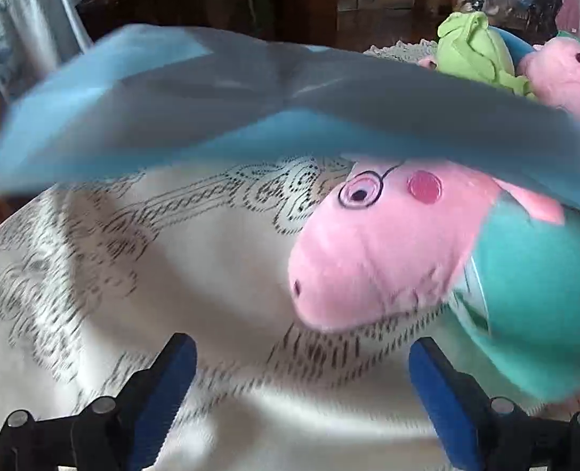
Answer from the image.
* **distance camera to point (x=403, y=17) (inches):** 94.2
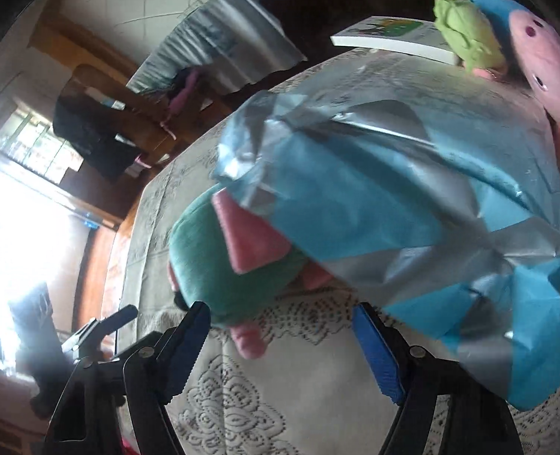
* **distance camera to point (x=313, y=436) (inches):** 4.8
